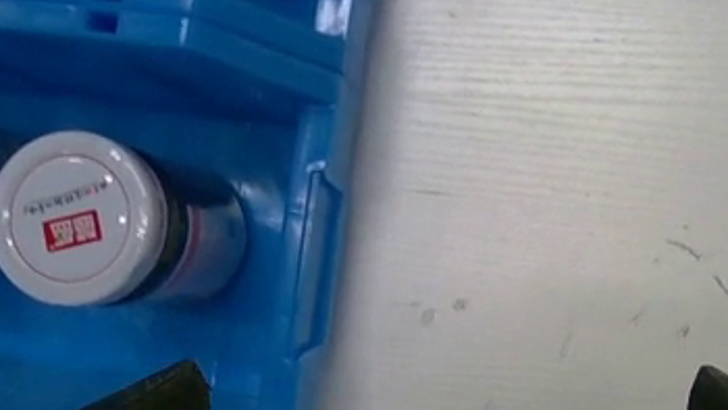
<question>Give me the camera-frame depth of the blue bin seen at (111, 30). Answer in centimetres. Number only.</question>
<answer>26.5</answer>
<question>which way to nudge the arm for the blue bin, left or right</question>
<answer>left</answer>
